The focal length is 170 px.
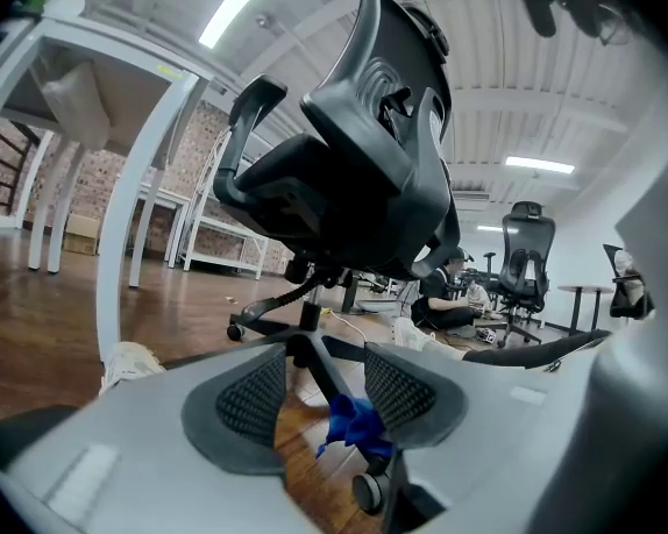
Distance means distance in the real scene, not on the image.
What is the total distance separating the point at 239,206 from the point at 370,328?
1.157 m

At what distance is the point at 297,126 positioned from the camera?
257.9 cm

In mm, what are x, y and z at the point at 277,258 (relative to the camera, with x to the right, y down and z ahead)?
(-1084, -152, 3269)

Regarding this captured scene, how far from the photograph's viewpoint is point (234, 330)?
23.47 inches

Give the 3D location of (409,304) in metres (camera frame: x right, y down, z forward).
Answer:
(0.708, 0.355, 1.589)

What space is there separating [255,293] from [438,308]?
5.278 feet

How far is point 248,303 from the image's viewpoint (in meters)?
1.136

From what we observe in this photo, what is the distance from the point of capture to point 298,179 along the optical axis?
206 millimetres

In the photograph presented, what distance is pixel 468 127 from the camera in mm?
1978

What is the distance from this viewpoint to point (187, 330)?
51.7cm

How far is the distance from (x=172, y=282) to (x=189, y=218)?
1254mm

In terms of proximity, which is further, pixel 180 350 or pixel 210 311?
pixel 210 311

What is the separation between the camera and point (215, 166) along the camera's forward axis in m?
1.548

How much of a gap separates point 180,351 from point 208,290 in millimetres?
882

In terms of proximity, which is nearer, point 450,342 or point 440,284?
point 450,342

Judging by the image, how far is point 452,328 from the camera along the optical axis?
1.342 metres

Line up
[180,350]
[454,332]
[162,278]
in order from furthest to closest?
1. [454,332]
2. [162,278]
3. [180,350]
